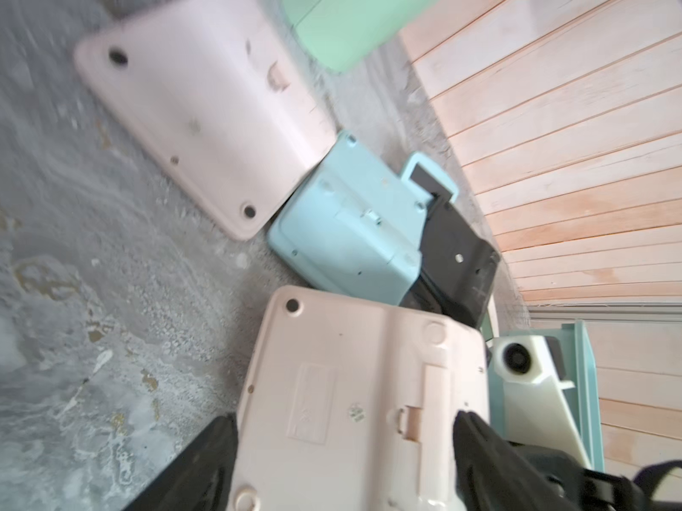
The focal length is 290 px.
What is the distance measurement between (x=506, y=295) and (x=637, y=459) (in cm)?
42.3

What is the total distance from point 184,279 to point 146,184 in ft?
0.171

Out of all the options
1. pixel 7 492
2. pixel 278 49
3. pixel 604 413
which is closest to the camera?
pixel 7 492

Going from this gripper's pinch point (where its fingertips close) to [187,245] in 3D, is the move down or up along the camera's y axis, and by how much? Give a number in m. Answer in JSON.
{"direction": "up", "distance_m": 0.058}

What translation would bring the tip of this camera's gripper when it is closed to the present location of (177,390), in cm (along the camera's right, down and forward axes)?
(-9.0, 1.7, 6.2)

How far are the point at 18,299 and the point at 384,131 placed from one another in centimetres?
32.0

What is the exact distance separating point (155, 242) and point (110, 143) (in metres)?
0.050

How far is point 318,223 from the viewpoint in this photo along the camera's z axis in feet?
0.672

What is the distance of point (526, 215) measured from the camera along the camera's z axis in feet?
2.004

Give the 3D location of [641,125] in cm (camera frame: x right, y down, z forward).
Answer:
(44.9, -18.2, 42.4)

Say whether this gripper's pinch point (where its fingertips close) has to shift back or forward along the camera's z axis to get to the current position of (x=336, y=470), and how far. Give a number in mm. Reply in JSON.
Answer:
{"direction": "forward", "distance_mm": 26}

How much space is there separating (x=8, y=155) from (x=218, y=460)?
147mm

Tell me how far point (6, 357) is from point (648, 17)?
624mm

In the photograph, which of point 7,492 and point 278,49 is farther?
point 278,49

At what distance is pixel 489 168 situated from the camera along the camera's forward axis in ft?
1.810

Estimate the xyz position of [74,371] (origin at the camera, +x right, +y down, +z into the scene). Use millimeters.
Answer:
(-119, 48, 129)

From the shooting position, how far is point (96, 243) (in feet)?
0.457

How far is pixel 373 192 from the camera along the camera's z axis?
250 mm

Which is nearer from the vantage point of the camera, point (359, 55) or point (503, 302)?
point (359, 55)

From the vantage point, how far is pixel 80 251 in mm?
135

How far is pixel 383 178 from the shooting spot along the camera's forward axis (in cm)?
26.9

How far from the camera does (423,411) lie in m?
0.126

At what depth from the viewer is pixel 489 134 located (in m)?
0.502

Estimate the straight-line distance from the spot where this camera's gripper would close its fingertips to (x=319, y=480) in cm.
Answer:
4.5

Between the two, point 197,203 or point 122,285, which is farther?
point 197,203

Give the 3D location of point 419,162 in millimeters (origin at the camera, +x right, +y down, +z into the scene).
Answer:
(84, -92, 306)

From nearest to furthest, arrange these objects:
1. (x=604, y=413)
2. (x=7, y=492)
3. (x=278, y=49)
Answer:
(x=7, y=492) < (x=278, y=49) < (x=604, y=413)
